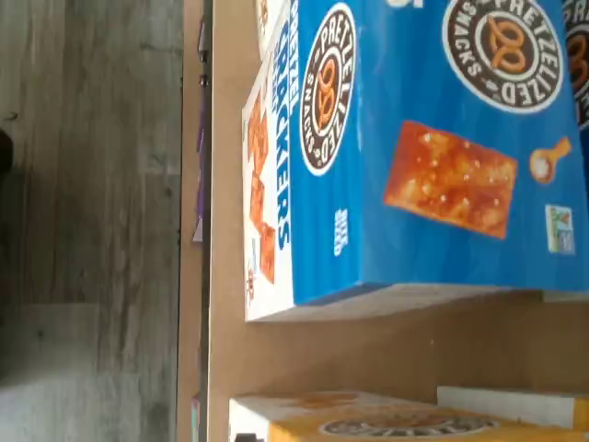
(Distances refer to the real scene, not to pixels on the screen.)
Query: how far is it the spot at pixel (318,113) to the spot at pixel (144,58)
Round it.
Result: 104 centimetres
Query: Say which is nearer to the lens: the spot at pixel (318,113) or the spot at pixel (505,214).
Result: The spot at pixel (505,214)
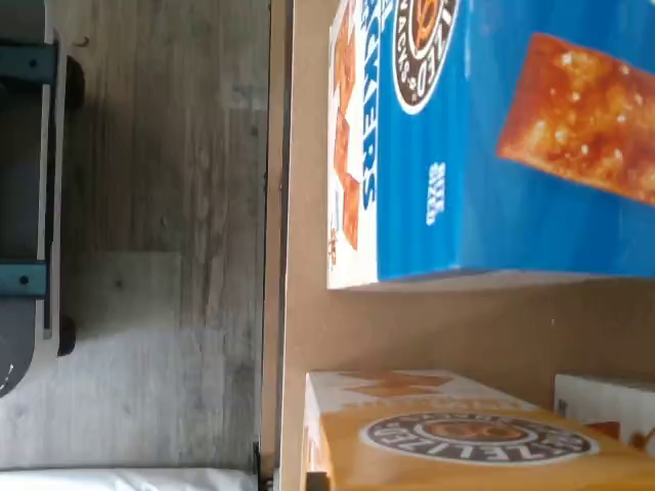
Query: how far is it the spot at pixel (247,460) to the spot at pixel (260,29)
Round it.
Result: 73 centimetres
Query: Say which is nearer to the lens: the spot at pixel (386,304) or the spot at pixel (156,233).
Result: The spot at pixel (386,304)
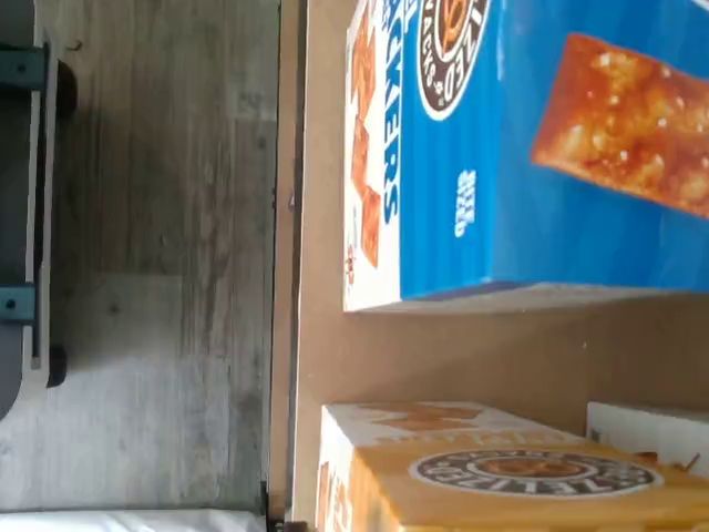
Query: how far is it the spot at pixel (144,74) to the spot at pixel (475,85)
Round it.
Result: 101 centimetres
Query: Say which is nearer to the lens: the spot at pixel (607,416) or the spot at pixel (31,305).
Result: The spot at pixel (607,416)
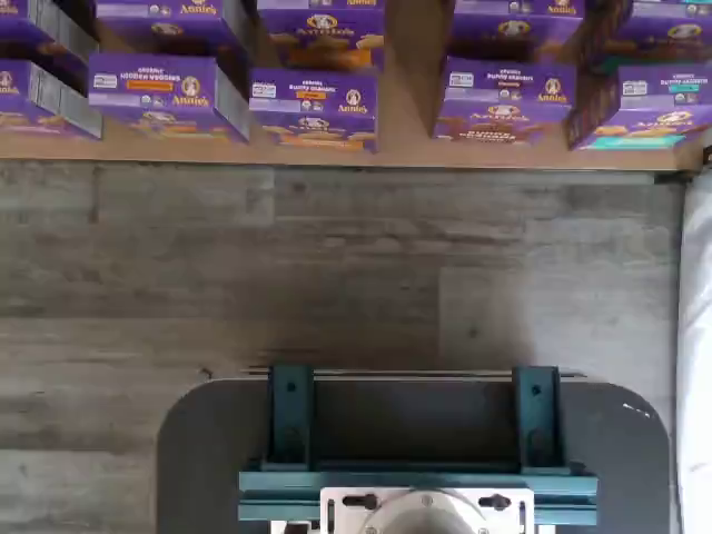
Query: how far is it the spot at pixel (50,383) to the spot at pixel (528,236)
Round it.
Result: 75 centimetres
Query: Say which is nearer to the lens: the spot at pixel (201,235) or the spot at pixel (305,496).
Result: The spot at pixel (305,496)
